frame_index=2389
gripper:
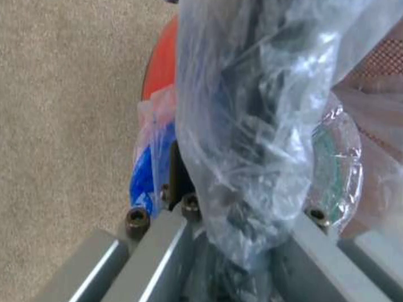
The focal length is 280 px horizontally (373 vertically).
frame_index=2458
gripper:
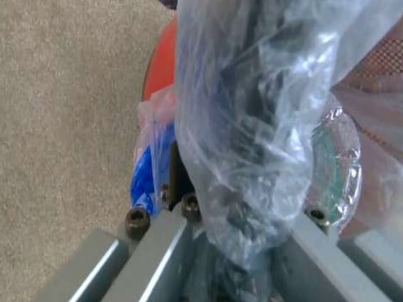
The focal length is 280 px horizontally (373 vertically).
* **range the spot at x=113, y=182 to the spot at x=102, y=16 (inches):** 6.6
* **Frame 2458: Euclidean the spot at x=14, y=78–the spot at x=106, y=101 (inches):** 4.4
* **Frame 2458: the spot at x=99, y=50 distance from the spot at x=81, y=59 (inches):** 1.0
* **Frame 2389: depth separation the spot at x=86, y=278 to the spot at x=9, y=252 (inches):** 10.5
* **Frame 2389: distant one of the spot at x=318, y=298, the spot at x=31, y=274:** spot at x=31, y=274
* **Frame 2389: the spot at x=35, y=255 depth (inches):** 13.6
